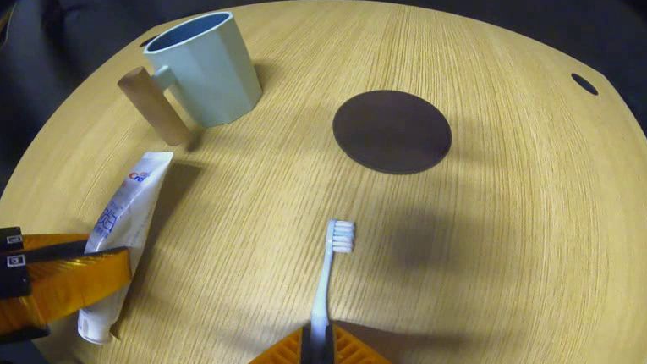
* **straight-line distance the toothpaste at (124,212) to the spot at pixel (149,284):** 5.5 cm.
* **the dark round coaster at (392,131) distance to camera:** 18.4 cm.
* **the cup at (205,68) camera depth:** 15.2 cm.
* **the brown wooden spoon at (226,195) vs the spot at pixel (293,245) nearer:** Not in frame.
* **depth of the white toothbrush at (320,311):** 12.4 cm.
